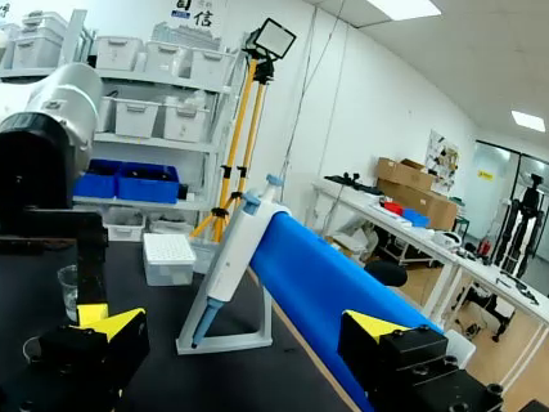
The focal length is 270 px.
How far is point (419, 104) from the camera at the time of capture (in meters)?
3.350

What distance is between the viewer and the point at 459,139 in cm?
409.5

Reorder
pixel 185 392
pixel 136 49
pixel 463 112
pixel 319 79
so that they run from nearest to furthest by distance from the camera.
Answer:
pixel 185 392 → pixel 136 49 → pixel 319 79 → pixel 463 112

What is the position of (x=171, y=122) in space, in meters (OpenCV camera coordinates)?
(-0.640, -0.534, 1.577)

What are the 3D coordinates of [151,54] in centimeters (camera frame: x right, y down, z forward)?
(-77.0, -100.0, 143.4)

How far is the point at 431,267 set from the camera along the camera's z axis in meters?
3.255

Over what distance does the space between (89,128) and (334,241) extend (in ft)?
7.280

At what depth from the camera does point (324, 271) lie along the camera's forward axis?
20.1 cm

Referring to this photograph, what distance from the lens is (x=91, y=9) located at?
142.5cm

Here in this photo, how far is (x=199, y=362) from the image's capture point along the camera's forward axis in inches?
14.09

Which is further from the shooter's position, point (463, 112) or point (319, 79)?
point (463, 112)

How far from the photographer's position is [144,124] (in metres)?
1.485

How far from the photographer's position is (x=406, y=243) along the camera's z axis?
2.825 meters

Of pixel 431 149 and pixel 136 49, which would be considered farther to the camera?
pixel 431 149

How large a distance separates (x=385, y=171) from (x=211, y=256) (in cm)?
287.3

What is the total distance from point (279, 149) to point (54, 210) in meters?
2.518

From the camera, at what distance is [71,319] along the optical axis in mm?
336

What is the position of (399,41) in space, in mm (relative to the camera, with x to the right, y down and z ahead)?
(1522, -1935, 2540)

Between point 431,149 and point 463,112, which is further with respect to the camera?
point 463,112

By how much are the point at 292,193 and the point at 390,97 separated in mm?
1837

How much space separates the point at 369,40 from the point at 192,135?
2.511m

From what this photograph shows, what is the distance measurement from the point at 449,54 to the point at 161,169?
3321 millimetres

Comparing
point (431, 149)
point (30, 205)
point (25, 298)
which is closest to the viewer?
point (30, 205)
